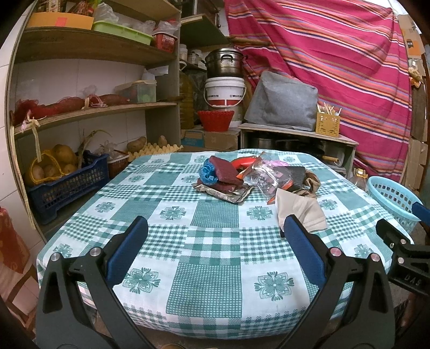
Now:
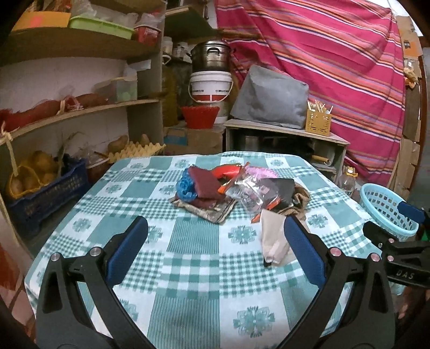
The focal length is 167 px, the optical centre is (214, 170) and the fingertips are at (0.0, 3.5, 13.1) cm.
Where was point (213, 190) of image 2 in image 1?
[232, 177]
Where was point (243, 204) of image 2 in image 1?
[259, 188]
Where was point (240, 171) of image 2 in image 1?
[256, 160]
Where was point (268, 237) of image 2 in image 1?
[283, 211]
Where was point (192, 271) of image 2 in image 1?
[214, 241]
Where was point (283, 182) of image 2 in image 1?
[295, 169]
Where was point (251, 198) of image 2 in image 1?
[267, 182]
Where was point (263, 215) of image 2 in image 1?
[278, 194]
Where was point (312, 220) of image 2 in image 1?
[323, 204]
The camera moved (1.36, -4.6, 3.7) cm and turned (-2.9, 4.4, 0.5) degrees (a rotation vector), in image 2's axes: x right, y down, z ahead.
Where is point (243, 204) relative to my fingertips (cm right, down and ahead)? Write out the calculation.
Match in image 1: (259, 188)
Lens distortion: small
Corrected for the turn = (259, 188) rotated by (2.9, -4.4, -0.5) degrees = (245, 179)
Parallax in y = 179 - 204 = -25 px
Pixels from centre = 179 - 170 = 9 px
Depth = (focal length * move down - pixels from centre * move ahead) / parallax = (167 * (-4.6) - 9 * 3.7) / (-25) = (-768.2 - 33.3) / (-25) = -801.5 / (-25) = 32.1 cm
Right of the camera = (x - centre x) * depth / focal length = (243 - 214) * 32.1 / 167 = 5.6 cm
Down from the camera = (y - centre y) * depth / focal length = (204 - 170) * 32.1 / 167 = 6.5 cm
From the fingertips = (right, down, depth) - fingertips = (5.6, 6.5, 32.1) - (0.0, 3.5, 13.1) = (5.6, 3.0, 19.0) cm
Would the fingertips close on that exact spot? no
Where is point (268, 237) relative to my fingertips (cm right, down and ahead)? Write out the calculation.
Match in image 1: (283, 211)
Lens distortion: too large to triangulate
Depth ~ 21.7 cm
Right of the camera ~ 7.7 cm
Down from the camera ~ 9.6 cm
From the fingertips = (right, down, depth) - fingertips = (7.7, 9.6, 21.7) - (0.0, 3.5, 13.1) = (7.7, 6.1, 8.6) cm
Would the fingertips close on that exact spot? no
